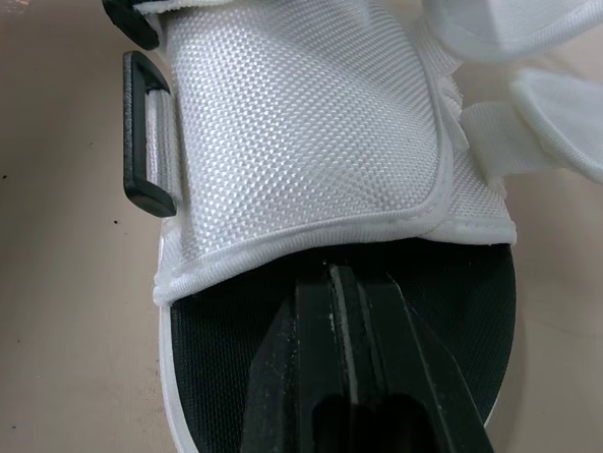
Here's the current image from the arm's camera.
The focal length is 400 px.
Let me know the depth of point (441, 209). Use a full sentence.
The distance between the lens and point (441, 209) is 10.4 cm.
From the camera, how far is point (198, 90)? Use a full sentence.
From where the picture was taken, point (198, 90) is about 9.7 cm away.
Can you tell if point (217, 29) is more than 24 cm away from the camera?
no
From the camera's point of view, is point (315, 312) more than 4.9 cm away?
yes
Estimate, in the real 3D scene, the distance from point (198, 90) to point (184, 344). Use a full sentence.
The 3D distance between point (198, 90) and point (184, 344) comes to 6.1 cm.
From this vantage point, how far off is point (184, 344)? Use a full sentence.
From where the picture was taken, point (184, 344) is about 9.1 cm away.
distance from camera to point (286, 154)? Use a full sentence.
From where the picture was taken, point (286, 154) is about 8.8 cm away.
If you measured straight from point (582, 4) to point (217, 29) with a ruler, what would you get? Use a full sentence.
The distance of point (582, 4) from point (217, 29) is about 9.7 cm.
